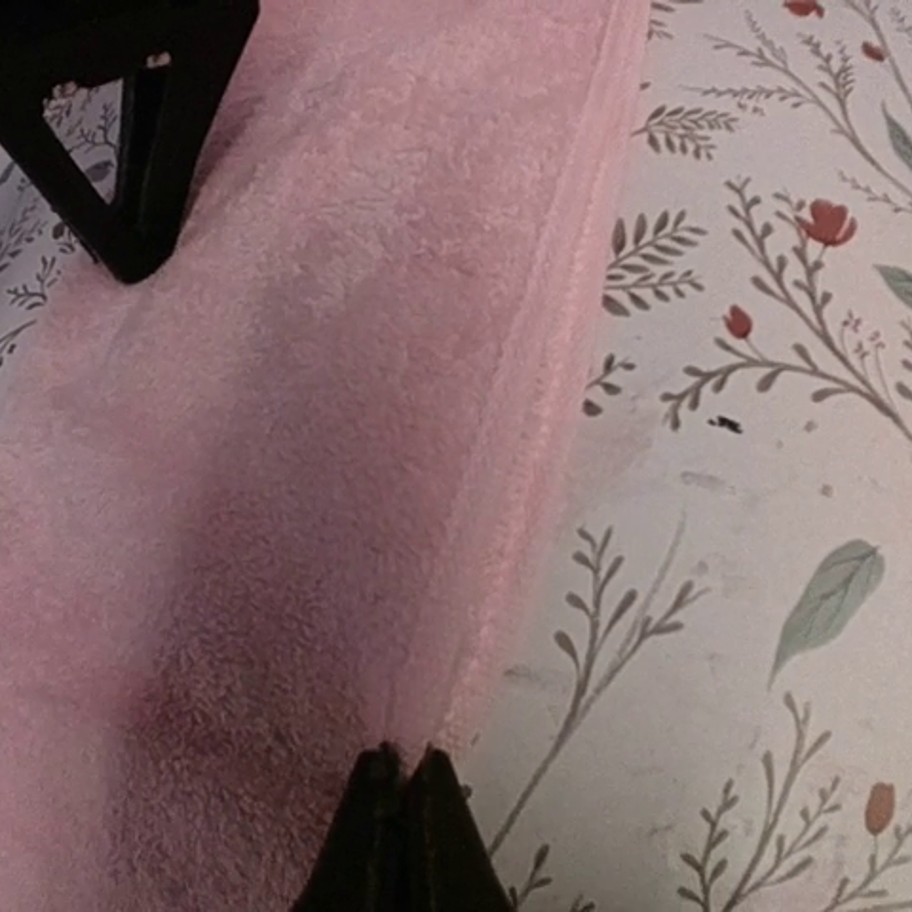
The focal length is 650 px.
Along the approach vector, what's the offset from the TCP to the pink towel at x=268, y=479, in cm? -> 4.3 centimeters
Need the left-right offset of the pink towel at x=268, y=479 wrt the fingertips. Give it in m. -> Left 0.025 meters
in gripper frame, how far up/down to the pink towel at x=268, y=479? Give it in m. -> Up 0.030 meters
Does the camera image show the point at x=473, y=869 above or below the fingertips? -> Below
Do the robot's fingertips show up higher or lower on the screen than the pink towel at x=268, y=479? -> Lower
